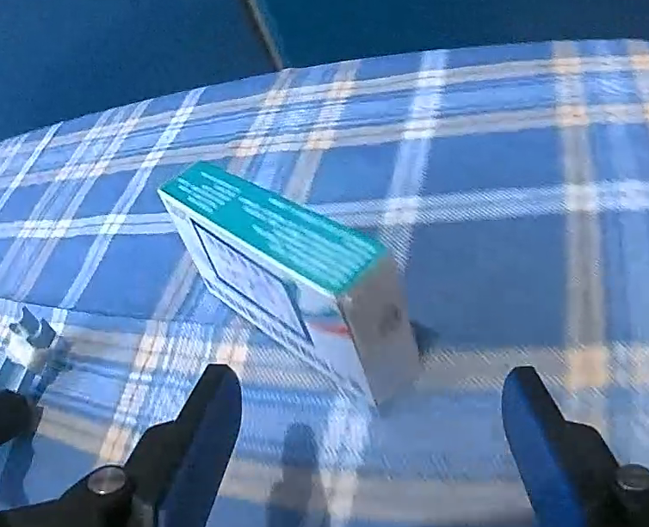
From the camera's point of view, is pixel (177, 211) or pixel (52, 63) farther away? pixel (52, 63)
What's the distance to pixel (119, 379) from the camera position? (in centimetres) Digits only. 19.1
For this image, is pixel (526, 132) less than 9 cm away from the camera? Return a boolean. False
